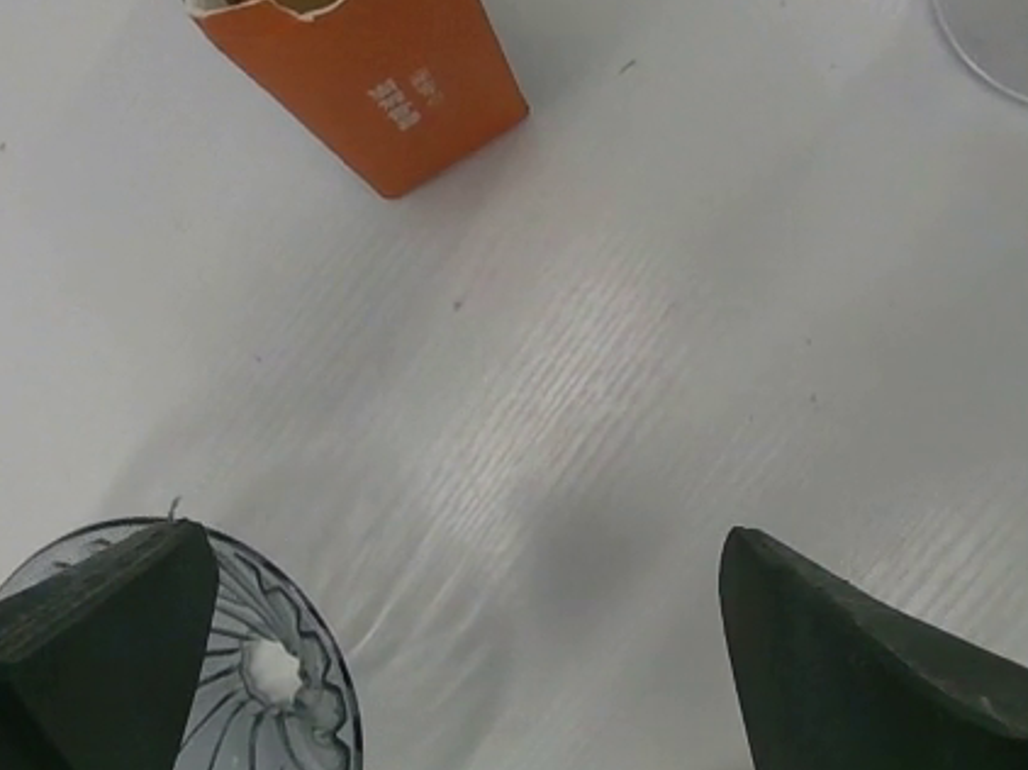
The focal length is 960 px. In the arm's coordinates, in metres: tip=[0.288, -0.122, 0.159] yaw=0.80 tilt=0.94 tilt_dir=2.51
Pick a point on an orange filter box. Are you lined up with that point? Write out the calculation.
Orange filter box: pixel (395, 71)
Going straight down, the gripper lands at: (571, 504)
Gap right in the image ~ -0.033 m
Gap up in the image ~ 0.104 m
Image right, in the arm's axes = (cos(yaw), sin(yaw)) = (cos(0.80), sin(0.80)) = (0.697, 0.717)
Image up, in the arm's axes = (-sin(yaw), cos(yaw)) = (-0.717, 0.697)
Move = gap right * image right + gap up * image up = -0.033 * (0.697, 0.717) + 0.104 * (-0.717, 0.697) = (-0.098, 0.049) m
Goal = tip + move = (0.288, -0.122) + (-0.098, 0.049) = (0.190, -0.073) m
Distance to move = sqrt((-0.098)**2 + 0.049**2) = 0.110 m
Lined up (within 0.02 m)? 0.110 >= 0.02, so no
